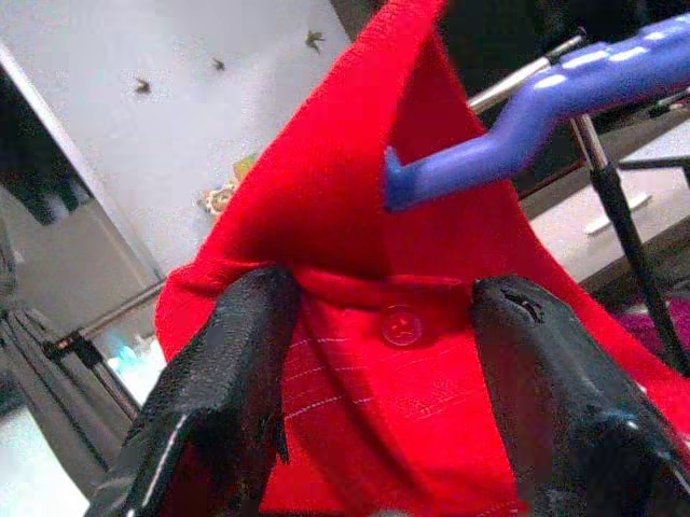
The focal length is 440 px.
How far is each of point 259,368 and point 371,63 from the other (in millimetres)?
57

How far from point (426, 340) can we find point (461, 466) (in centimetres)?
3.0

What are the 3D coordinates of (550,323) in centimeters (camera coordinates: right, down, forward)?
(3.3, 1.1, 7.2)

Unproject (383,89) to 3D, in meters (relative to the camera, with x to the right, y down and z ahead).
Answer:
(0.006, -0.030, 0.078)

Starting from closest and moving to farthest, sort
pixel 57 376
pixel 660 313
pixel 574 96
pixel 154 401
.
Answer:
1. pixel 154 401
2. pixel 574 96
3. pixel 660 313
4. pixel 57 376

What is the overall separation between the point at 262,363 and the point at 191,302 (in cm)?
5.0

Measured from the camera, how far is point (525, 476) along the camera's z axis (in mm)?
70

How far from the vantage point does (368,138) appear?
3.12 inches

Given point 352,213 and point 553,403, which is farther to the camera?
point 352,213

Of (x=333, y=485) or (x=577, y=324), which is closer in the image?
(x=577, y=324)

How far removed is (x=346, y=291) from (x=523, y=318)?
4.1cm

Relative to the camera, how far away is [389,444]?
0.351ft

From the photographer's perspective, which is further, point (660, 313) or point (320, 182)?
point (660, 313)

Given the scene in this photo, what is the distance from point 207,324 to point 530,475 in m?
0.057

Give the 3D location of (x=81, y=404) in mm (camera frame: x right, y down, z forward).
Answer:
(-596, 322, 957)

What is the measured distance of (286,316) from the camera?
0.279ft

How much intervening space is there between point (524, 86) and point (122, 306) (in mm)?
634

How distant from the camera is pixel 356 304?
10.4 cm

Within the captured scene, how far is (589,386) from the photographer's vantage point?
0.060 metres

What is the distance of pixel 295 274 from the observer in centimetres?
10.0

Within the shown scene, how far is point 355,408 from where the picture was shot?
0.108 meters

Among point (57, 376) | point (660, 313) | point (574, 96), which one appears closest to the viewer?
point (574, 96)

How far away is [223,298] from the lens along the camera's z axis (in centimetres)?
7.9
